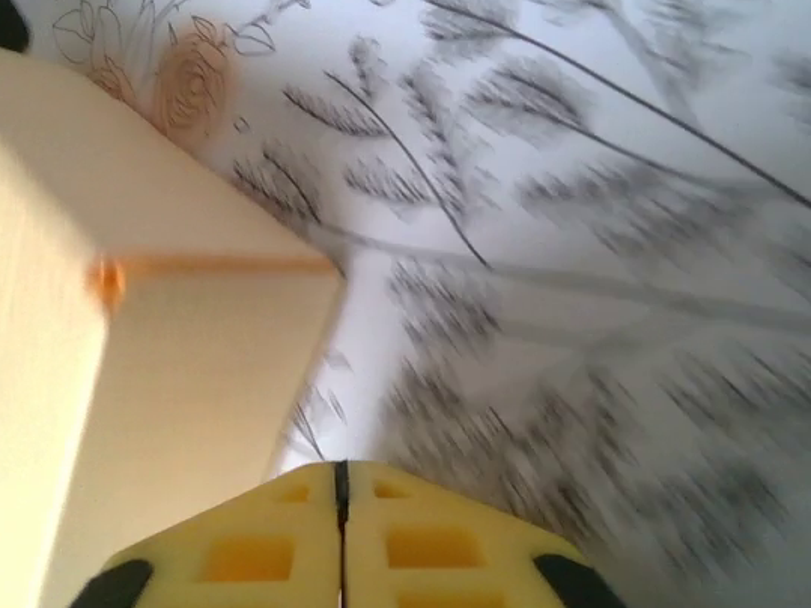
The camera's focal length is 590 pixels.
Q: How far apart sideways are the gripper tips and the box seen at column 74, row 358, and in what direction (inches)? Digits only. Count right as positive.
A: -1.4
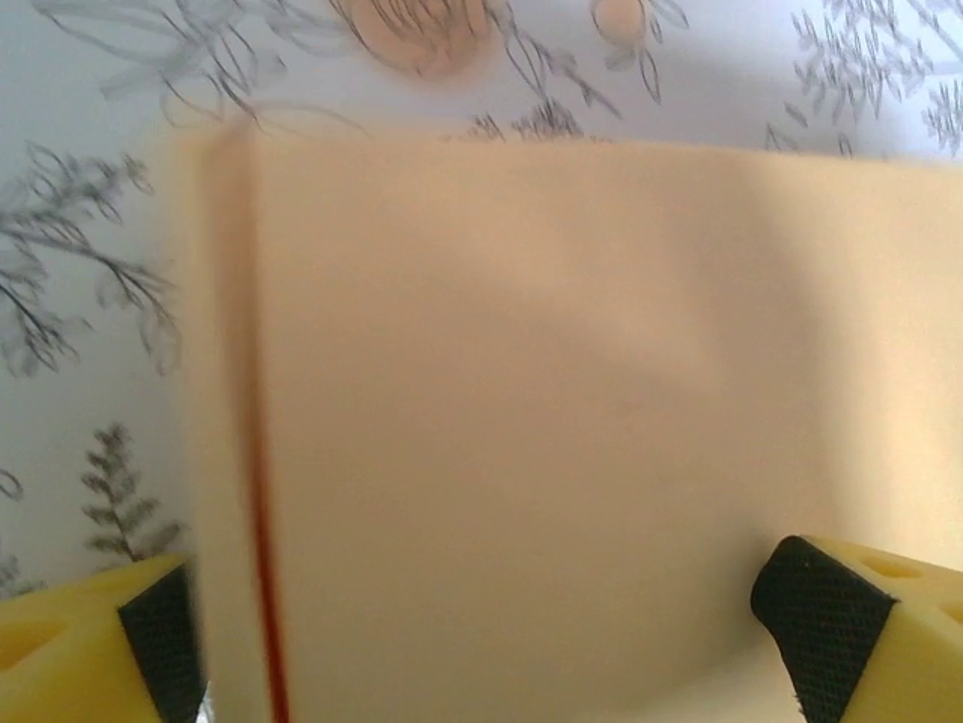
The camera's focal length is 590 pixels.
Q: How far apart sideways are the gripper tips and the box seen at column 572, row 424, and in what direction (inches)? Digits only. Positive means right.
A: 0.5
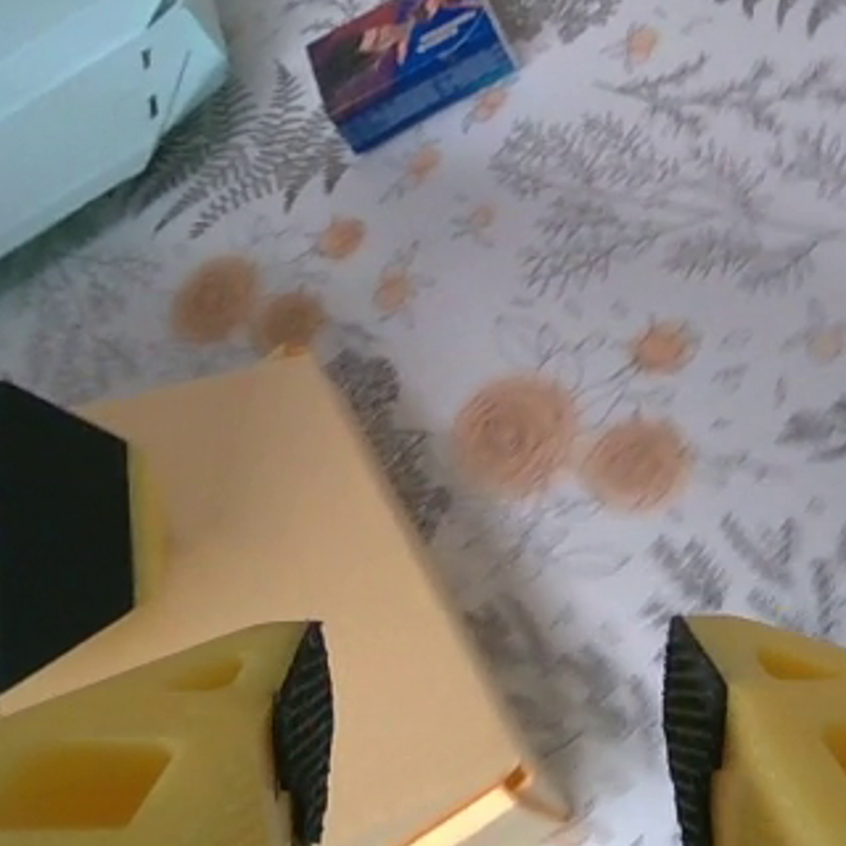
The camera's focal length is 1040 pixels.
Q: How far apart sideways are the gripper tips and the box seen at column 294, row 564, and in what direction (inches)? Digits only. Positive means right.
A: -1.9
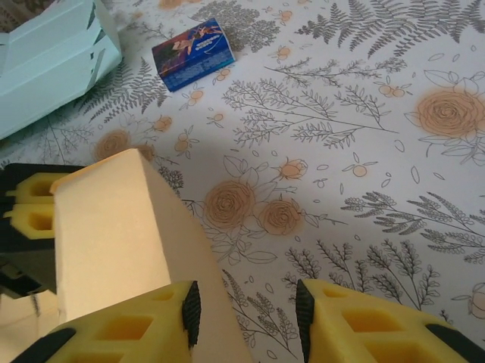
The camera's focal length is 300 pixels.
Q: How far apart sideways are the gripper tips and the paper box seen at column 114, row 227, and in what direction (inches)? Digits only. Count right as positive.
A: -2.0
